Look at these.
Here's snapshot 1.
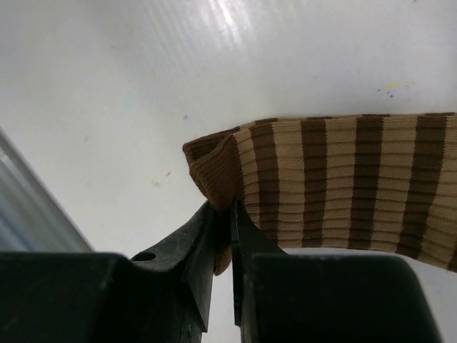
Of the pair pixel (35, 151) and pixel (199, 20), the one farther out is pixel (35, 151).
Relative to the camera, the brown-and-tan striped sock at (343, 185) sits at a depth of 14cm.
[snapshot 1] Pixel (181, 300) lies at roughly 7cm from the camera.
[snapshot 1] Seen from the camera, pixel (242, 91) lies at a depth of 14cm.
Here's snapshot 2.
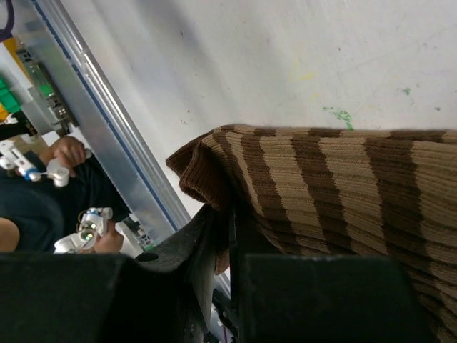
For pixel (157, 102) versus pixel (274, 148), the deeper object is pixel (157, 102).
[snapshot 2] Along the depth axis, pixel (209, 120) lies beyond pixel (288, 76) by 5cm.
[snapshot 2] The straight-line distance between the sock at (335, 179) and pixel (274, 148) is 2cm.
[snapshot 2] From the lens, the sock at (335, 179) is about 8cm away.
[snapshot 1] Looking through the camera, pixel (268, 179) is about 14cm away.
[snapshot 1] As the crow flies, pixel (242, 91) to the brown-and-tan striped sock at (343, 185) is 7cm.
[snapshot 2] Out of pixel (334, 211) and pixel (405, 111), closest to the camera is pixel (405, 111).
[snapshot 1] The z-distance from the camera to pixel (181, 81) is 15cm.
